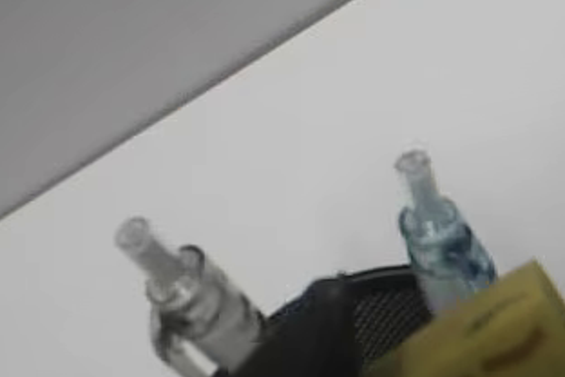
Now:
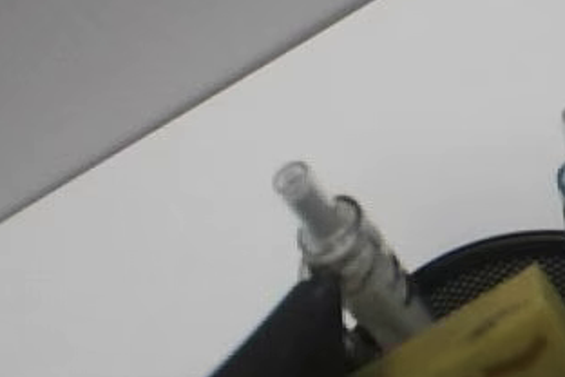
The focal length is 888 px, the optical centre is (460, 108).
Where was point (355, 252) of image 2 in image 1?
[200, 297]
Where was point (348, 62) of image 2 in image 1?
[270, 98]
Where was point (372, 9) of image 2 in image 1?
[293, 46]
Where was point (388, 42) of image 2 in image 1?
[308, 77]
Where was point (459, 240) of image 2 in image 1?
[373, 267]
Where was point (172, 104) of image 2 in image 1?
[99, 145]
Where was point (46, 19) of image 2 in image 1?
out of view
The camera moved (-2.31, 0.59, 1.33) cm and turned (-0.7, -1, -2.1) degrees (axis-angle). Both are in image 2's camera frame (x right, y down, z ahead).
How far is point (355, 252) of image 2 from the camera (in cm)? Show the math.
Same point in image 1: (200, 297)
Lens distortion: small
Without the rotation = (200, 297) rotated by (0.7, 1, 2.1) degrees = (211, 275)
Disparity in x = 211 - 355 = -144 px
Pixels from centre = 211 - 460 = -249 px
Depth = (focal length × move right - pixels from centre × move ahead) / disparity = (888 × (-2.31) - (-249) × 1.33) / (-144) = (-2051.28 - (-331.17)) / (-144) = -1720.11 / (-144) = 11.9 cm
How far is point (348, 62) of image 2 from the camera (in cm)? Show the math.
Same point in image 1: (270, 98)
Lens distortion: small
Without the rotation = (270, 98) rotated by (0.7, 1, 2.1) degrees = (287, 81)
Disparity in x = 287 - 348 = -61 px
Pixels from centre = 287 - 460 = -173 px
Depth = (focal length × move right - pixels from centre × move ahead) / disparity = (888 × (-2.31) - (-173) × 1.33) / (-61) = (-2051.28 - (-230.09)) / (-61) = -1821.19 / (-61) = 29.9 cm
